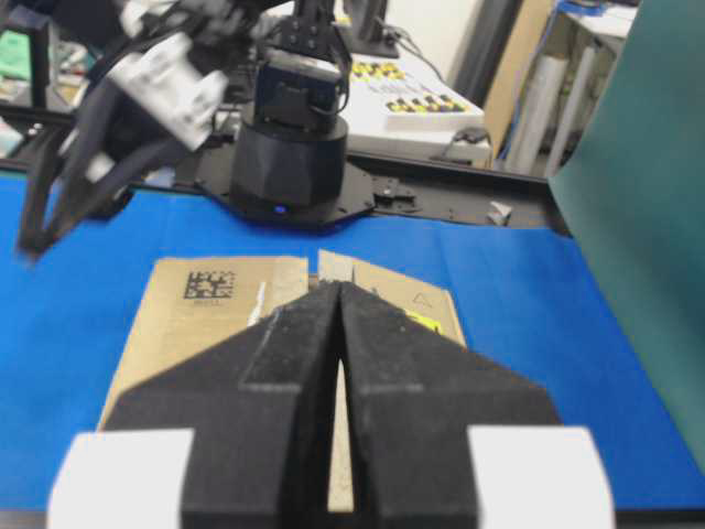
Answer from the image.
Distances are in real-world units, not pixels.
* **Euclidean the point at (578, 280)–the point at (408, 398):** 761mm
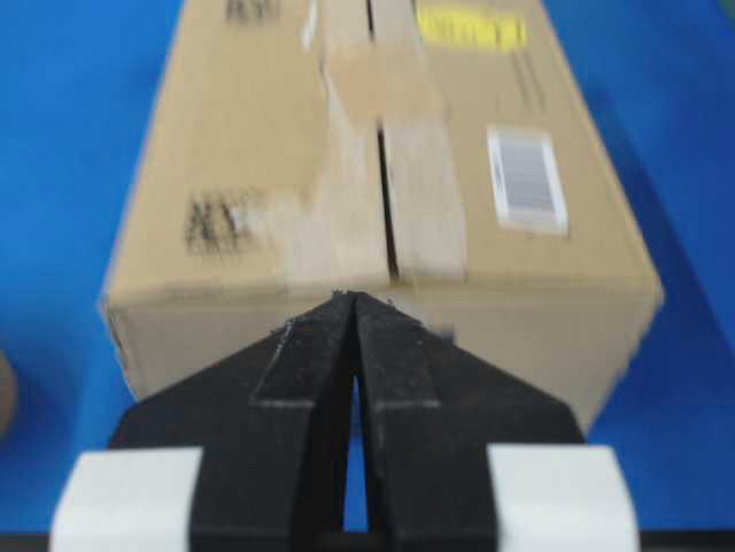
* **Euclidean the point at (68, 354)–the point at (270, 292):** 155mm
